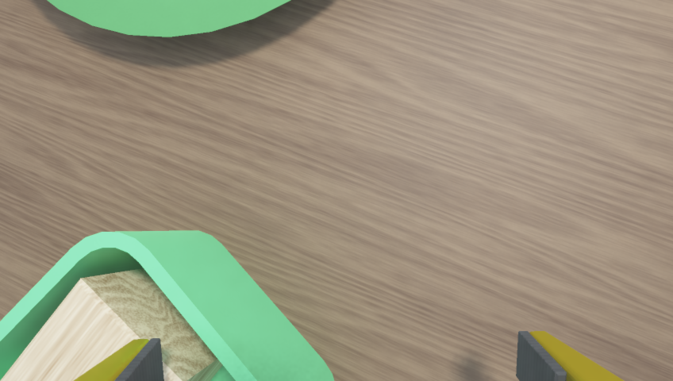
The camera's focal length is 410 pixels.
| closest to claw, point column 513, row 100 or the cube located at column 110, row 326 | the cube located at column 110, row 326 |
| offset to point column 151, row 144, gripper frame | left by 7.5 cm, then up by 4.9 cm, then forward by 7.2 cm |
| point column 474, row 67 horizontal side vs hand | right |
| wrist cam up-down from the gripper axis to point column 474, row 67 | up by 7.8 cm |
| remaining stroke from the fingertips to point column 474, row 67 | 5.8 cm |
